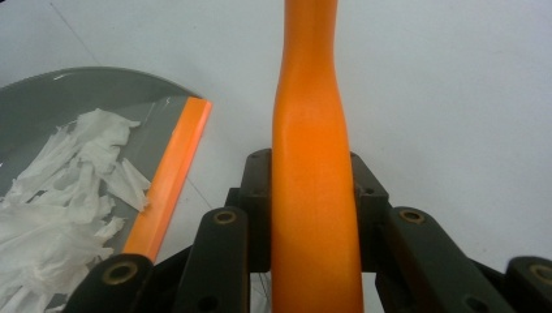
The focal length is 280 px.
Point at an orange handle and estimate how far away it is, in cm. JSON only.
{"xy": [317, 283], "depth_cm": 6.8}
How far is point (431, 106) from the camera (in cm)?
17.7
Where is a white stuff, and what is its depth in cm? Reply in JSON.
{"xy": [57, 226], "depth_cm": 17.0}
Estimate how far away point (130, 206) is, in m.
0.17
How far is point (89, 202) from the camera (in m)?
0.17
